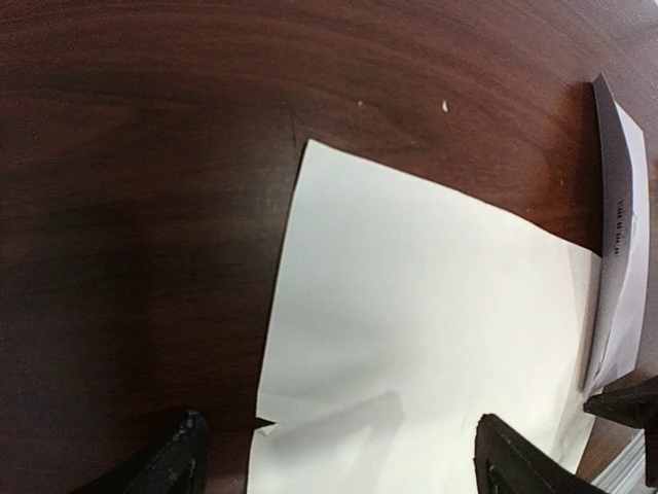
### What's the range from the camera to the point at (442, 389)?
12.9 cm

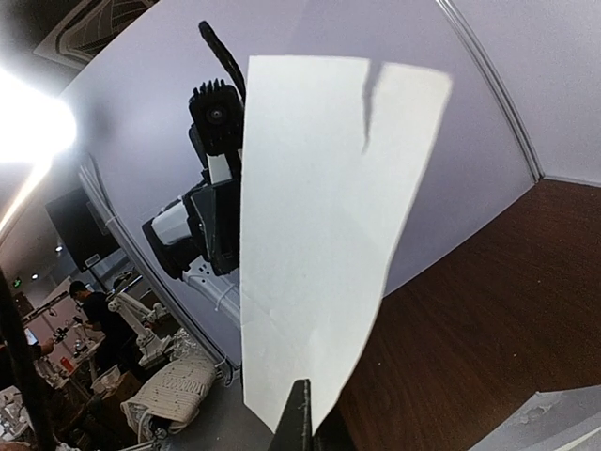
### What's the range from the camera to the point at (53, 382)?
203.3 cm

